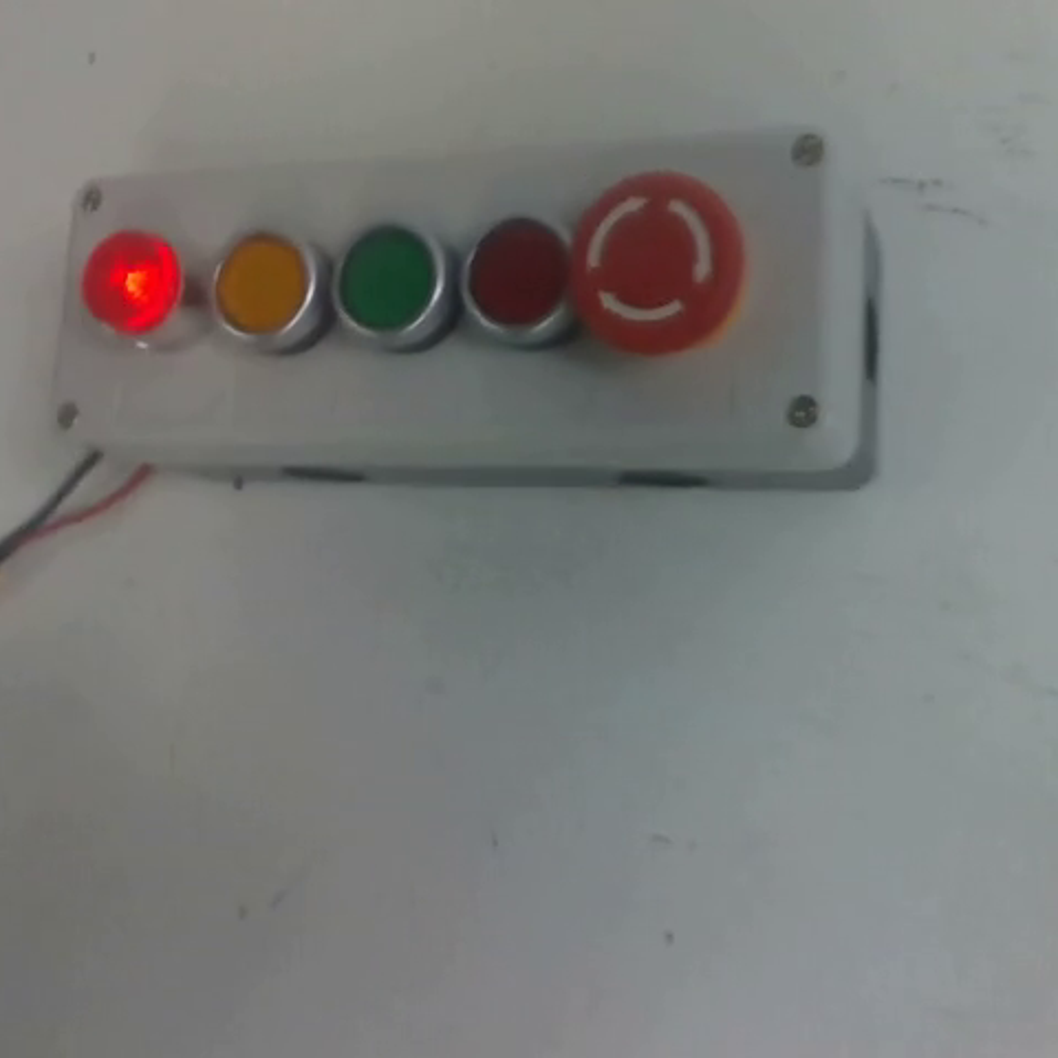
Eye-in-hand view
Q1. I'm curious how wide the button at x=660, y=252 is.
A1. About 37 millimetres.

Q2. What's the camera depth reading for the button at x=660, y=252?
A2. About 282 millimetres.

